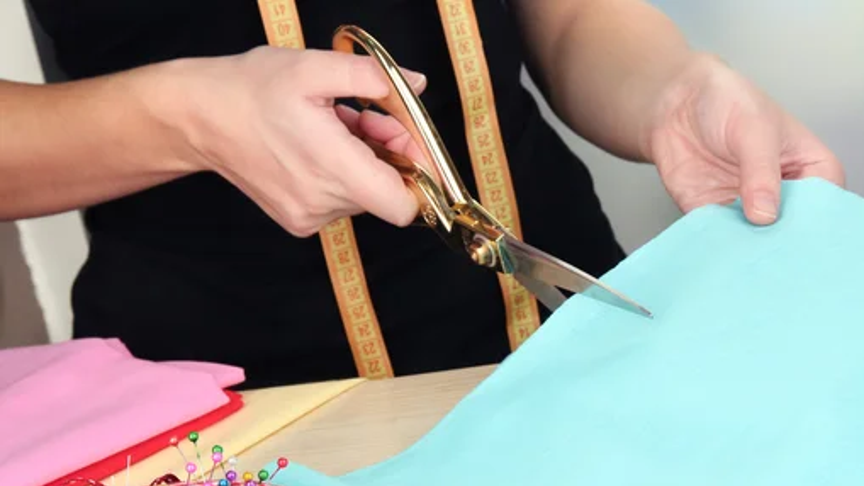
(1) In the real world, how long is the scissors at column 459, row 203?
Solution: 22.5 centimetres
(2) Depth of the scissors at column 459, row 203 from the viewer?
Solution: 87.0 centimetres
